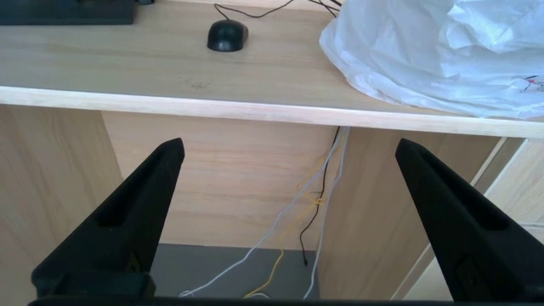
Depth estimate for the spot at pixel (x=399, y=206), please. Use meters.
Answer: Close to 0.528 m.
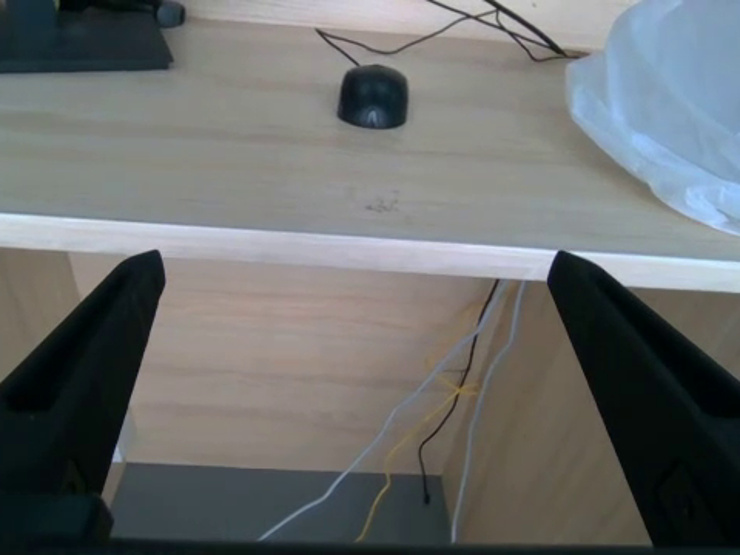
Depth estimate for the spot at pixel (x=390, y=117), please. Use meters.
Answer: Close to 0.375 m.
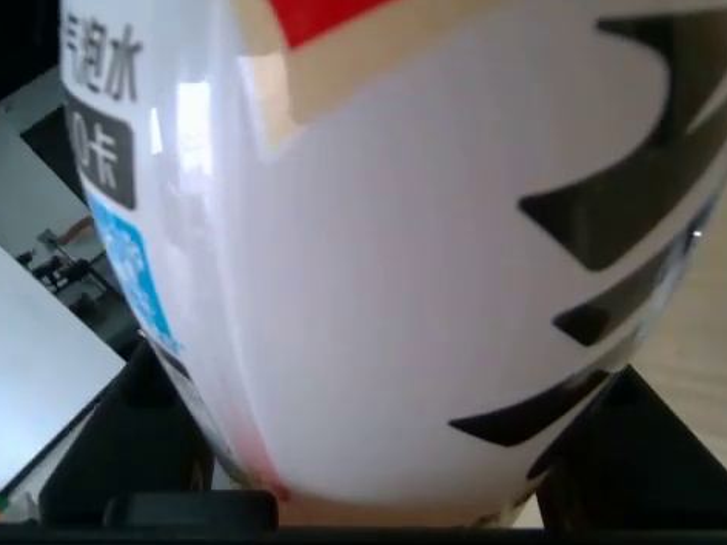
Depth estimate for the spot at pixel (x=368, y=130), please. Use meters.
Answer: Close to 0.044 m.
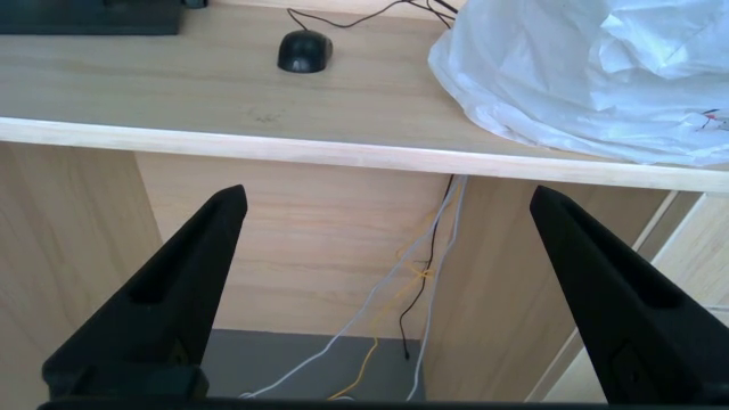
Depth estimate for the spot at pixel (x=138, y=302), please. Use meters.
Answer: Close to 0.080 m.
